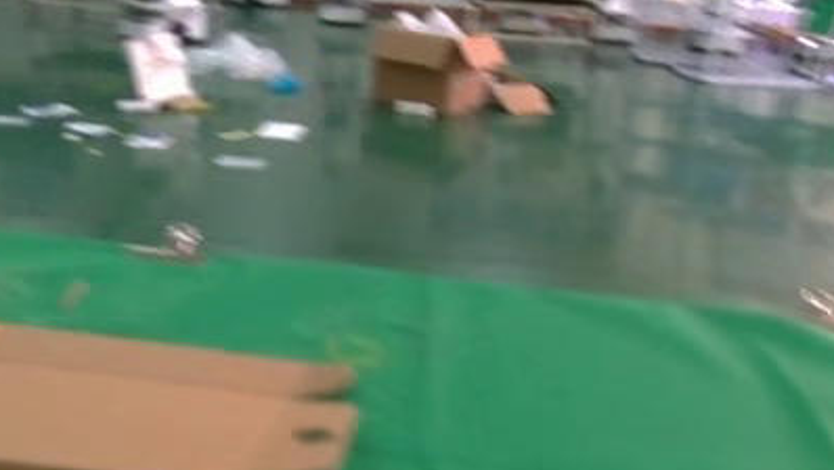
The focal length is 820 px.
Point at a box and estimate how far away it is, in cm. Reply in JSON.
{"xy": [430, 70], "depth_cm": 401.3}
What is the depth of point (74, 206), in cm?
275.7
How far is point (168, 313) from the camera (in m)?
0.665
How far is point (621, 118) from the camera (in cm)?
428.5
